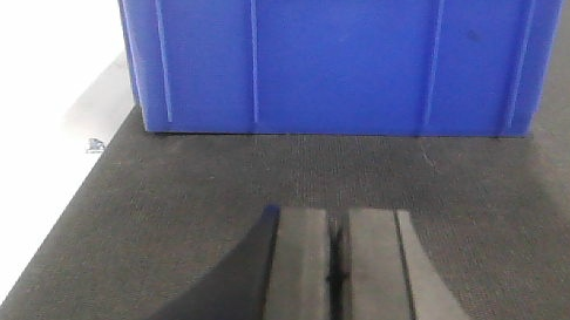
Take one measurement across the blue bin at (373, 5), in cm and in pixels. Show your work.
Actual size ≈ 31.5 cm
Endpoints: (121, 2), (559, 8)
Size in pixels = √((559 − 121)² + (8 − 2)²) = 438 px
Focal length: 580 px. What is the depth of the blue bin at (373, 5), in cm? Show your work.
Distance from the camera = focal length × actual size / size in pixels = 580 × 31.5 / 438 = 41.7 cm
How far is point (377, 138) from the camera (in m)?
0.462
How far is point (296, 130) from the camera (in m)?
0.460
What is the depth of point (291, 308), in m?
0.082
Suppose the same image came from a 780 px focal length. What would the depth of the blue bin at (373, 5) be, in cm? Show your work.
Distance from the camera = focal length × actual size / size in pixels = 780 × 31.5 / 438 = 56.1 cm
